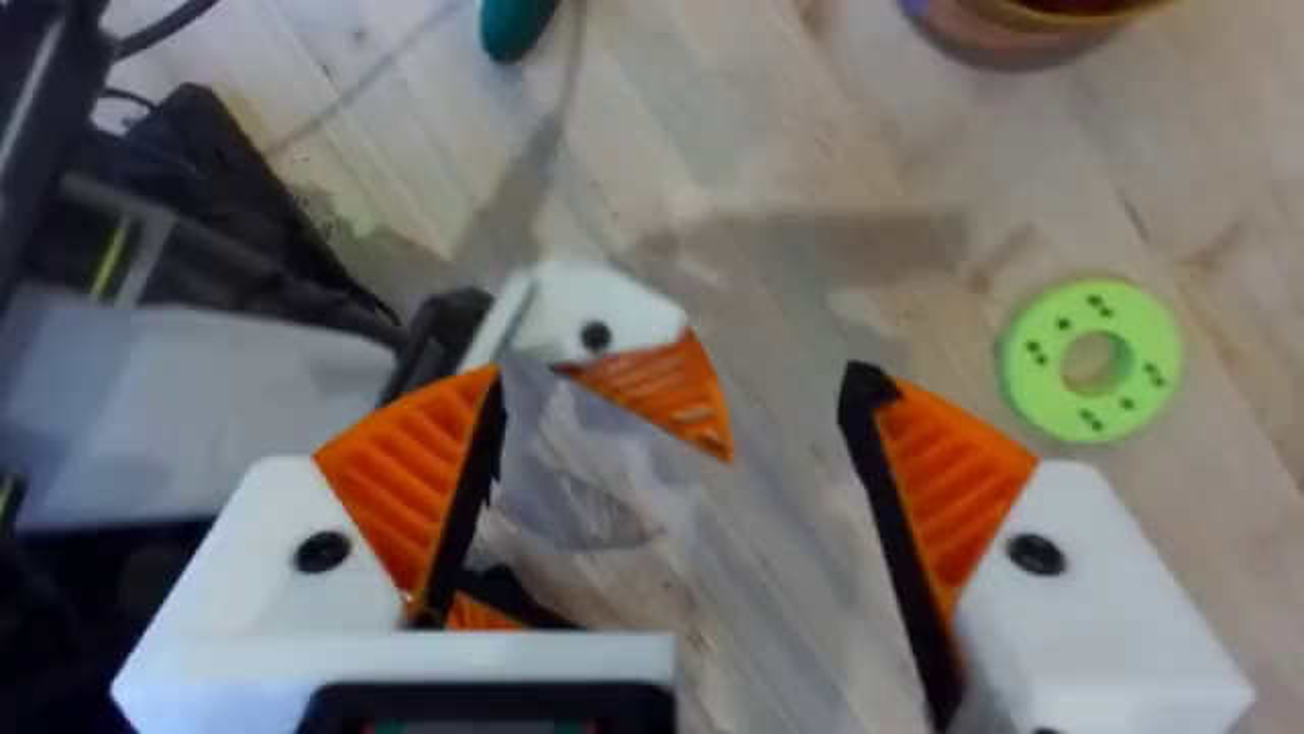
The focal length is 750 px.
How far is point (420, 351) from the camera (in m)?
0.24
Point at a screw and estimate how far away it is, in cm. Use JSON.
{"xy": [1034, 553], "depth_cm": 10.5}
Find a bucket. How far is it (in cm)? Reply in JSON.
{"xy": [1003, 33], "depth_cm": 34.0}
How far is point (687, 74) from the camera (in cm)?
40.0
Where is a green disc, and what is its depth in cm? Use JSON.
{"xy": [1093, 408], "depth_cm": 39.5}
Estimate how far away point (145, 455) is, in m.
0.19
